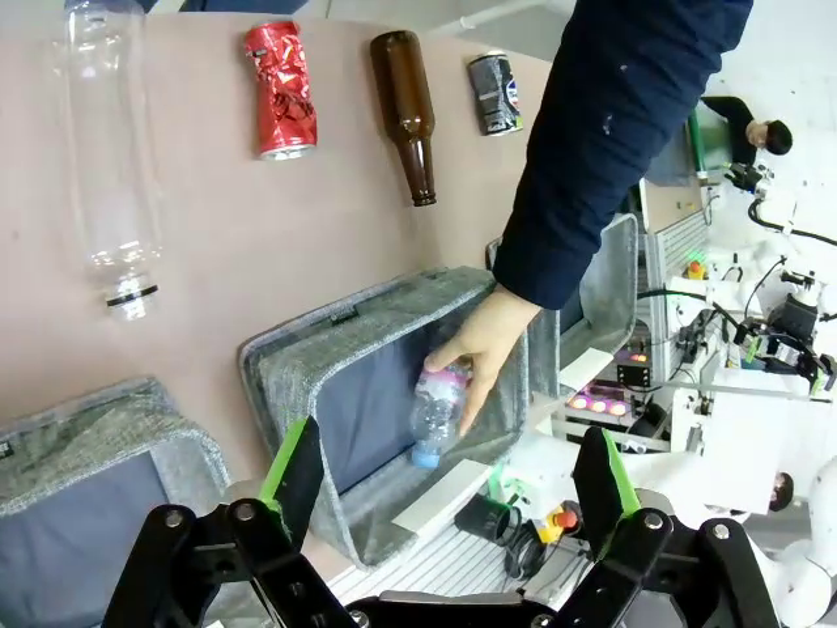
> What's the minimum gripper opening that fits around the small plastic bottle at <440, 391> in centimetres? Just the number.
5.3
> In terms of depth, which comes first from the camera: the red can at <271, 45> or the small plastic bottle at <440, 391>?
red can
